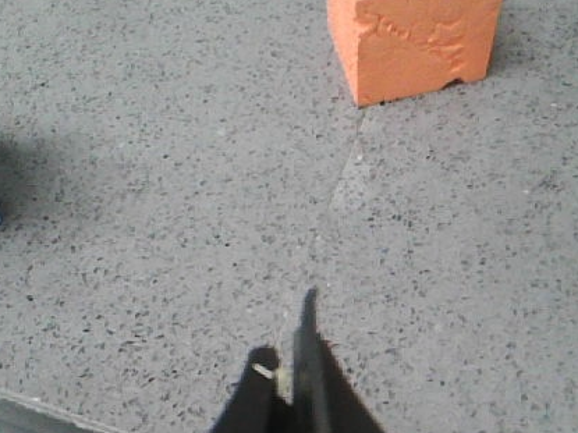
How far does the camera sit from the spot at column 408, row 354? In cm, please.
Around 24.7 cm
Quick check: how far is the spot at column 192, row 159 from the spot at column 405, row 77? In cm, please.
Around 10.4 cm
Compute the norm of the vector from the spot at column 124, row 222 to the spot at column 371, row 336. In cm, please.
Around 11.7 cm
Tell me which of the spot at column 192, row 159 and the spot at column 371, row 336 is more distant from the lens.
The spot at column 192, row 159
